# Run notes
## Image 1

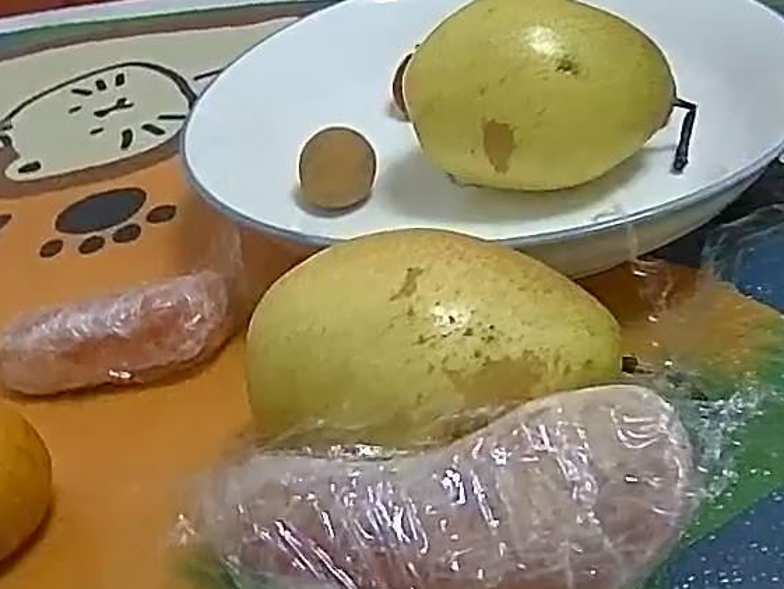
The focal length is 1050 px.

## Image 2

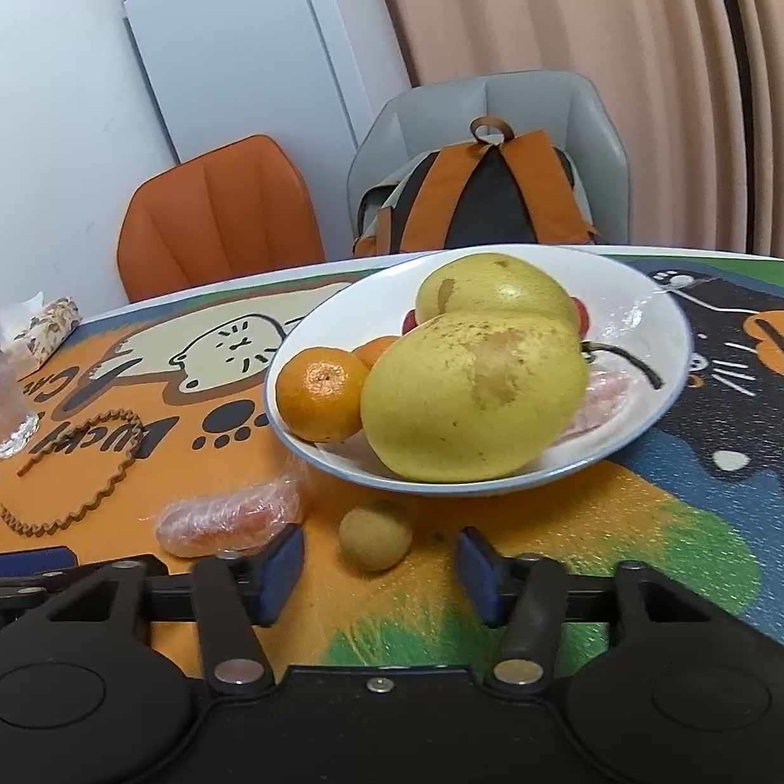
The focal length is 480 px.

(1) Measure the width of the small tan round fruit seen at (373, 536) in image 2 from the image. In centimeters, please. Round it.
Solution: 3 cm
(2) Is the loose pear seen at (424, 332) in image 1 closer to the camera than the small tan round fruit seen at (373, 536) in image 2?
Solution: no
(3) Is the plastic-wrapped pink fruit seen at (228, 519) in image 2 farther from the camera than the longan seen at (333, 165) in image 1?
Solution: no
